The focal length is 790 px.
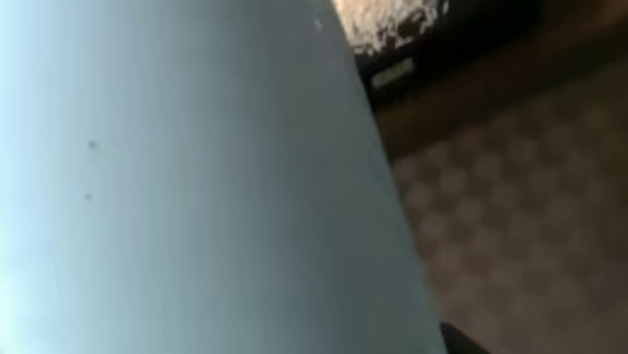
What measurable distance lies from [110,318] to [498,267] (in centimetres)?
33.2

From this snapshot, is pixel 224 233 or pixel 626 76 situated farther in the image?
pixel 626 76

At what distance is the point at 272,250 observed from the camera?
0.237 feet

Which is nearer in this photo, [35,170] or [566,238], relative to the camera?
[35,170]

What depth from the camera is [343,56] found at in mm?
101

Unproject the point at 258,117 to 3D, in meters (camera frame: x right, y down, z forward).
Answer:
(-0.006, -0.006, 0.080)

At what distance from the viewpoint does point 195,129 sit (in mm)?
76

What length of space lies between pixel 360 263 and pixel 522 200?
327mm

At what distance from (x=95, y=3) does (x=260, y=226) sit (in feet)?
0.100

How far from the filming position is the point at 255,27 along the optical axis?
0.089 metres

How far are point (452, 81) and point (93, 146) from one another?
37.4 cm

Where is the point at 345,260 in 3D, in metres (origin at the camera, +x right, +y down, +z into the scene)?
(0.002, 0.008, 0.077)

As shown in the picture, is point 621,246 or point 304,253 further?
point 621,246

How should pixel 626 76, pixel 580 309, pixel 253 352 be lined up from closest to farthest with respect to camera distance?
pixel 253 352, pixel 580 309, pixel 626 76

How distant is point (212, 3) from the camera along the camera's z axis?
0.087 meters

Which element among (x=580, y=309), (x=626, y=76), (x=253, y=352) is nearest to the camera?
(x=253, y=352)

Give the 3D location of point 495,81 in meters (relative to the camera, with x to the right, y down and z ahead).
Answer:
(0.088, -0.049, 0.424)

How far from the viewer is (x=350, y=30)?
0.474 metres

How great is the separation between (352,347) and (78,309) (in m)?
0.024

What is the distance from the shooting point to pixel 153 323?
6.5cm

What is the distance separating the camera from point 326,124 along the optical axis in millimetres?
87

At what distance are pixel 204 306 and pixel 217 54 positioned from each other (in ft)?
0.093

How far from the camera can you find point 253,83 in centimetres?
8.3
